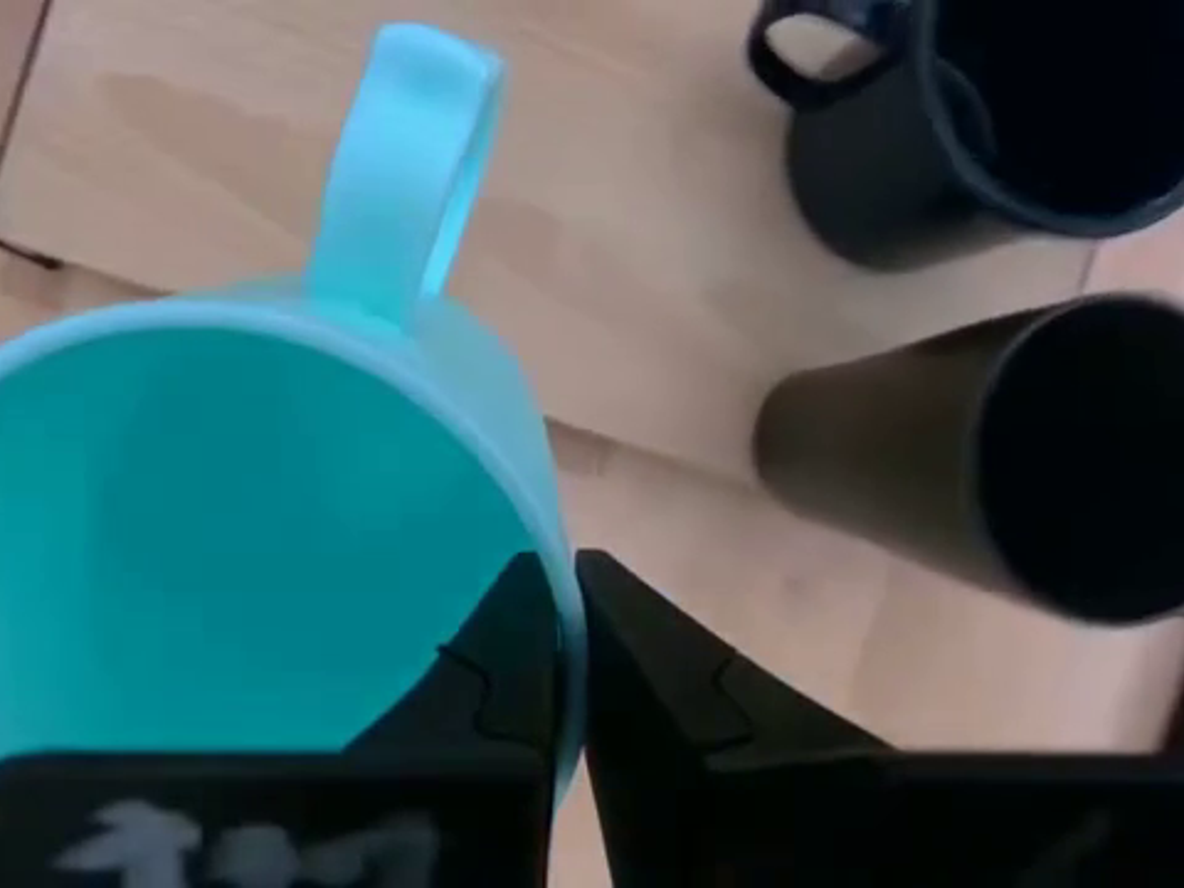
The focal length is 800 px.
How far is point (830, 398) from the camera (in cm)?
25.0
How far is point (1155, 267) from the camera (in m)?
0.366
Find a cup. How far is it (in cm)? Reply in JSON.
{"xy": [1029, 447], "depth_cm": 23.1}
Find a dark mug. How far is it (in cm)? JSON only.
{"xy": [1034, 119], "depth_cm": 28.6}
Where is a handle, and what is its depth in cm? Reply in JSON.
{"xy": [415, 144], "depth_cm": 8.6}
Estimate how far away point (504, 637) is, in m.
0.078
